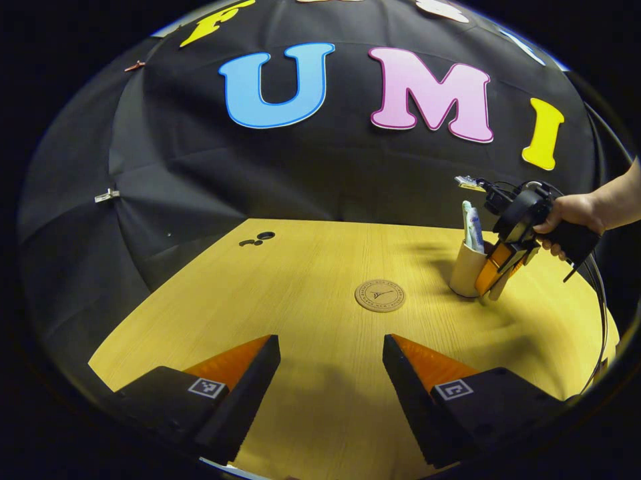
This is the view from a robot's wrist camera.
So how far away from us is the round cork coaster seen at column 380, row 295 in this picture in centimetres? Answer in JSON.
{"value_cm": 34.4}
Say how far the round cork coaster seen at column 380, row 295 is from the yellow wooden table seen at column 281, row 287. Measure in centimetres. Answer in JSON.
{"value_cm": 17.9}
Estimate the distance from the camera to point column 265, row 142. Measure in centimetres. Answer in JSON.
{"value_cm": 51.2}
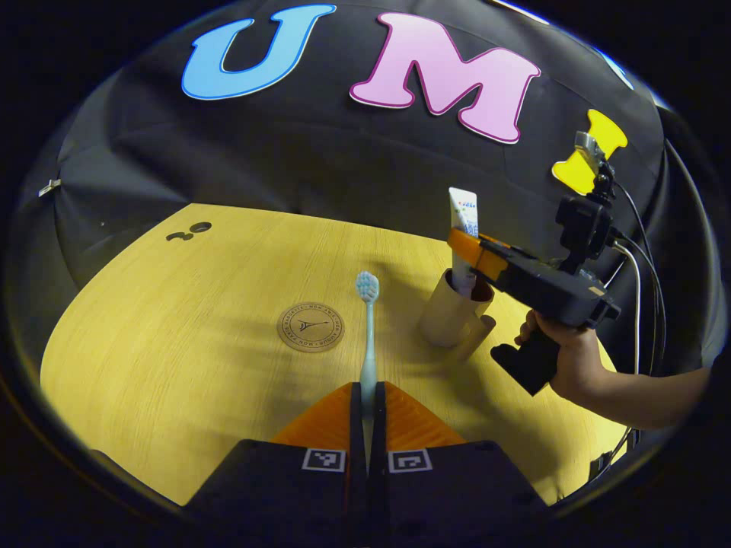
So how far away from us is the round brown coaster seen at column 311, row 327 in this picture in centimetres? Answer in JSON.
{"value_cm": 30.2}
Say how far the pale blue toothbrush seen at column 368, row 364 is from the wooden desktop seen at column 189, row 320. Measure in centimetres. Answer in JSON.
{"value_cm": 26.6}
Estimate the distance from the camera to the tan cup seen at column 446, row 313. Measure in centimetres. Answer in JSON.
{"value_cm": 28.2}
